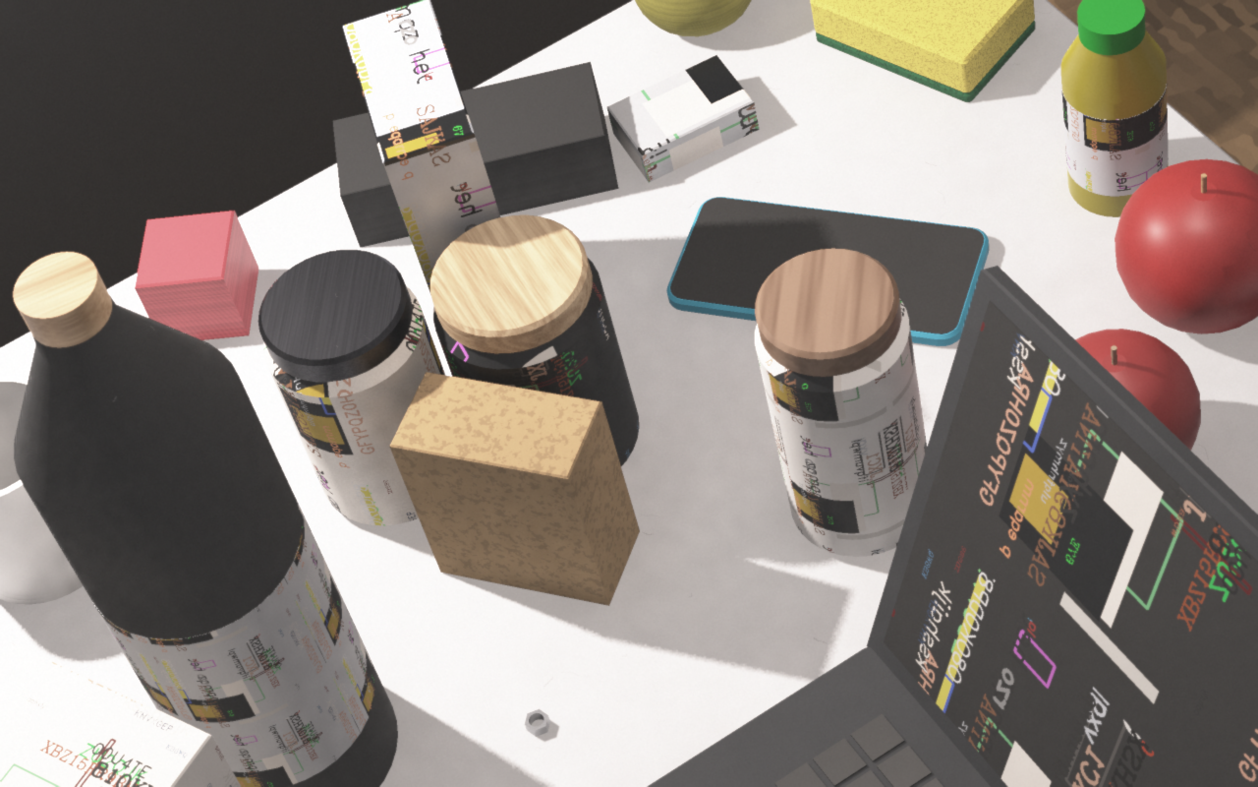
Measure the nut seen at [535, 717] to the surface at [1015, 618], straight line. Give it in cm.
approx. 22.8 cm
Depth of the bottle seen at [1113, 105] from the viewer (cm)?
approx. 117.7 cm
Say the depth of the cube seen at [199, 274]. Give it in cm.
approx. 125.5 cm
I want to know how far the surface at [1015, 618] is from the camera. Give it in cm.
approx. 100.1 cm
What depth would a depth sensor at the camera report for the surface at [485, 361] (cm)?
approx. 111.1 cm
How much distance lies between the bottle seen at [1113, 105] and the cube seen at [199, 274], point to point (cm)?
approx. 44.3 cm
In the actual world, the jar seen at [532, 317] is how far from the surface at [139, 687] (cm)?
approx. 25.3 cm
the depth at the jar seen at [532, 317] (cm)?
approx. 109.8 cm
